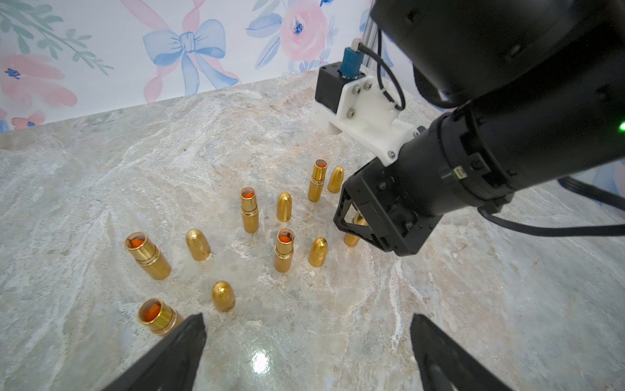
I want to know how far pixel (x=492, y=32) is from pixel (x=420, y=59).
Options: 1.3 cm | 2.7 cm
2.7 cm
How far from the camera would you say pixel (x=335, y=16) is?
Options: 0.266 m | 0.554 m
0.554 m
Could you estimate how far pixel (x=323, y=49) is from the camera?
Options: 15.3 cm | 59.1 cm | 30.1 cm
59.1 cm
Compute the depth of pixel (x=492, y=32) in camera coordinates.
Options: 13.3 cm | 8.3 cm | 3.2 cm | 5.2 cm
8.3 cm
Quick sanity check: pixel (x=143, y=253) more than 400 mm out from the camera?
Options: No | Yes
No
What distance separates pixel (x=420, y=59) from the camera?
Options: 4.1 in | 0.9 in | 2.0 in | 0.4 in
4.1 in
